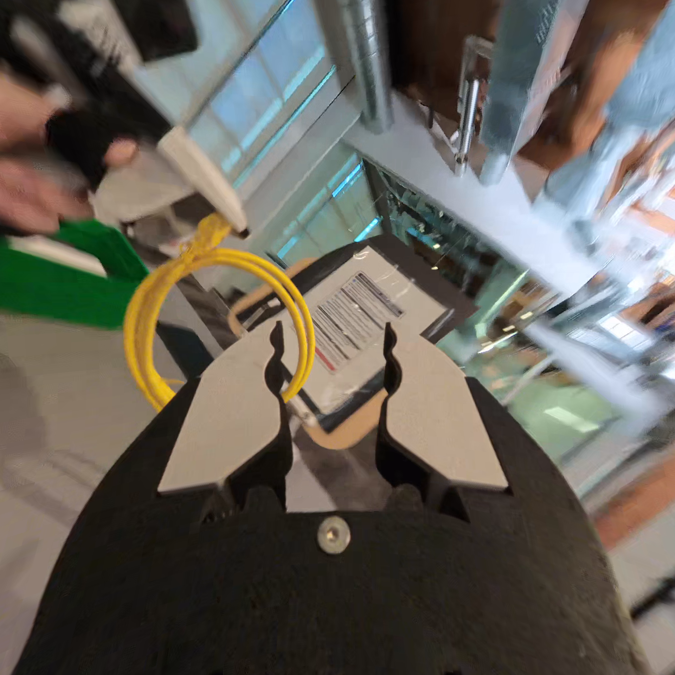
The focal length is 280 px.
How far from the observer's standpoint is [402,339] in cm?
11.1

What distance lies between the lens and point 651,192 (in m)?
1.94

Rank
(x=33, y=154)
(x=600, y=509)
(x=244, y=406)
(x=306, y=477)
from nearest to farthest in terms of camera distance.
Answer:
(x=244, y=406)
(x=33, y=154)
(x=306, y=477)
(x=600, y=509)

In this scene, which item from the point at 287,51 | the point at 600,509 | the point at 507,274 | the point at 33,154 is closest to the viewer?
the point at 33,154

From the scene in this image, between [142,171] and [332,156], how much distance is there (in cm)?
393.4

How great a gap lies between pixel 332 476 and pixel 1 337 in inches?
88.20

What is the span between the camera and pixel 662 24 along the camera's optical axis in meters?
1.22

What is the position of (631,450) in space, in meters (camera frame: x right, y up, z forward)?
(3.678, -1.416, 3.538)

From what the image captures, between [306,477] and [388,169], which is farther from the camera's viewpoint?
[388,169]

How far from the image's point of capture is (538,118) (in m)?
2.09

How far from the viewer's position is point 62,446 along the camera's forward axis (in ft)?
0.94

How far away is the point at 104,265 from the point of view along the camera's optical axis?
52.1cm

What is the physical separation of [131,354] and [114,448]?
0.763 feet

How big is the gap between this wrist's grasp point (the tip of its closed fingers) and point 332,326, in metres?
0.38

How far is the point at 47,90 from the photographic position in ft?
0.55

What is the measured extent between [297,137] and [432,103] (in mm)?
1495

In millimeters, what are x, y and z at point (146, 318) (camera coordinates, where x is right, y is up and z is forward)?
(-117, 12, 173)

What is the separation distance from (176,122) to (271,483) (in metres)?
3.41

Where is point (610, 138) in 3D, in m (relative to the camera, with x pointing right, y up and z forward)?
(1.658, 1.208, 1.717)

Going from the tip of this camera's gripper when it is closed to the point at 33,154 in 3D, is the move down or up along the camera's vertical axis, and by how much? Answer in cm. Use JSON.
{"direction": "up", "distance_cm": 9.0}

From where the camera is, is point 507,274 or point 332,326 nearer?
point 332,326

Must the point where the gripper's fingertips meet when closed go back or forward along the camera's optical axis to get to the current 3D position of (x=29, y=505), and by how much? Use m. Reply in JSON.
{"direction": "forward", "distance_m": 0.092}

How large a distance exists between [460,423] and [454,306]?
21.82 inches

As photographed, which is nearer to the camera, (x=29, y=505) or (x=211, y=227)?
(x=211, y=227)

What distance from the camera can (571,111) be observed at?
233.9cm

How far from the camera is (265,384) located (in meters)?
0.09

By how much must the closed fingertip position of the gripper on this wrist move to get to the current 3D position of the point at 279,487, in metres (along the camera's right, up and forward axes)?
(-0.097, -0.263, 0.338)
